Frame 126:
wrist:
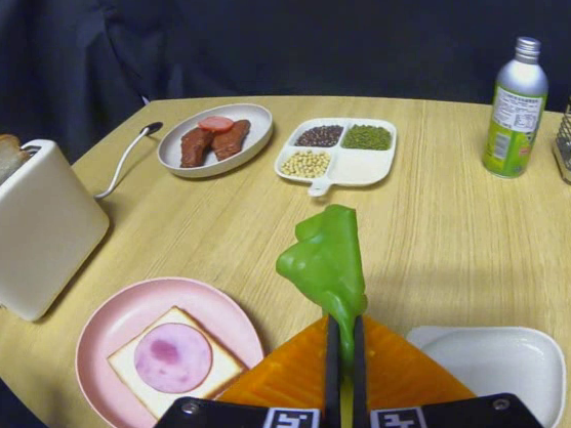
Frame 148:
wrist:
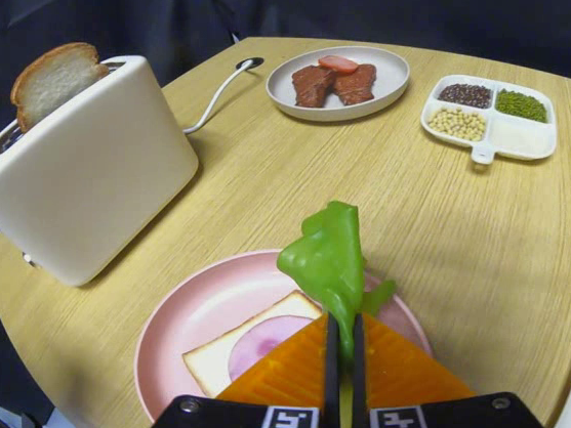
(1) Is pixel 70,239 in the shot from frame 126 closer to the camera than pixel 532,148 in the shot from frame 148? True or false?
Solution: False
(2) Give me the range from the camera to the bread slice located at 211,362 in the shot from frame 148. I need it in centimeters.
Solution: About 19.7cm
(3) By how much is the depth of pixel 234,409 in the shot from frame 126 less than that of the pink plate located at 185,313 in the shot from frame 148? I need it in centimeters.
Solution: 16.4cm
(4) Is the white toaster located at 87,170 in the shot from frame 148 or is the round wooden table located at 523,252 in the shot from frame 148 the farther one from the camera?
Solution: The white toaster
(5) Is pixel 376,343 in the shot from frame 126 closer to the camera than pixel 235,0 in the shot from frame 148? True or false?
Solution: True
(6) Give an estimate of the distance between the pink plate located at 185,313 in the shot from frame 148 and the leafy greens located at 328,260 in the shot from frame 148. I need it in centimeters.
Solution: About 13.9cm
